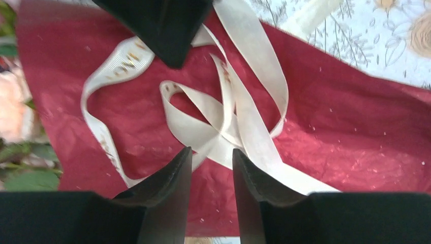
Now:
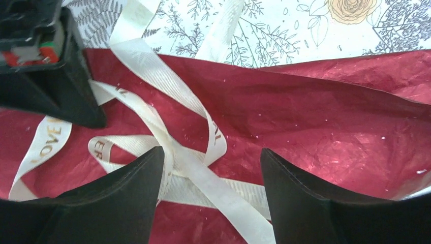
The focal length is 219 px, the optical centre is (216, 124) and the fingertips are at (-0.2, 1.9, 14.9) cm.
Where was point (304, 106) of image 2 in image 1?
[377, 115]
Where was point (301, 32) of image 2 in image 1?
[378, 47]
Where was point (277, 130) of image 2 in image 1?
[334, 128]
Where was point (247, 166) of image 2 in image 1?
[293, 152]
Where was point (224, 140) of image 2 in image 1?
[282, 122]
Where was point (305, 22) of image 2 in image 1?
[385, 39]
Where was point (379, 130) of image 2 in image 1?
[423, 156]
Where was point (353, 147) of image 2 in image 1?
[394, 163]
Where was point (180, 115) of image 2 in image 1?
[249, 85]
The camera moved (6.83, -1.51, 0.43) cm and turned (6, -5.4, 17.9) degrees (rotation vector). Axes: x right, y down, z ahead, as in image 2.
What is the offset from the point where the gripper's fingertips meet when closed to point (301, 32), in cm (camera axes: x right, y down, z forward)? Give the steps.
Same point in image 1: (378, 47)
Lens distortion: small
Corrected for the turn = (378, 47) rotated by (-6, 5.4, -17.9) degrees = (374, 17)
Parallax in x = 374 − 301 = 73 px
Pixels from centre = 374 − 216 = 158 px
Depth = (focal length × move right − pixels from centre × move ahead) ÷ parallax = (219 × 6.83 − 158 × 0.43) ÷ 73 = (1495.77 − 67.94) ÷ 73 = 1427.83 ÷ 73 = 19.6 cm
Right of the camera = (x − centre x) × depth ÷ focal length = (301 − 216) × 19.6 ÷ 219 = 7.6 cm
Down from the camera = (y − centre y) × depth ÷ focal length = (32 − 124) × 19.6 ÷ 219 = -8.2 cm
Offset = (right, down, depth) − fingertips = (7.6, -8.2, 19.6) − (-0.2, 1.9, 14.9) = (7.8, -10.1, 4.7) cm
Between the fingers? no
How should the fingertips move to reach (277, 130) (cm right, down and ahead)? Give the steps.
Same point in image 1: (334, 128)
Lens distortion: small
Corrected for the turn = (334, 128) rotated by (-6, 5.4, -17.9) degrees = (360, 110)
Parallax in x = 360 − 277 = 83 px
Pixels from centre = 360 − 216 = 144 px
Depth = (focal length × move right − pixels from centre × move ahead) ÷ parallax = (219 × 6.83 − 144 × 0.43) ÷ 83 = (1495.77 − 61.92) ÷ 83 = 1433.85 ÷ 83 = 17.3 cm
Right of the camera = (x − centre x) × depth ÷ focal length = (277 − 216) × 17.3 ÷ 219 = 4.8 cm
Down from the camera = (y − centre y) × depth ÷ focal length = (130 − 124) × 17.3 ÷ 219 = 0.5 cm
Offset = (right, down, depth) − fingertips = (4.8, 0.5, 17.3) − (-0.2, 1.9, 14.9) = (5.0, -1.4, 2.4) cm
Between the fingers? no
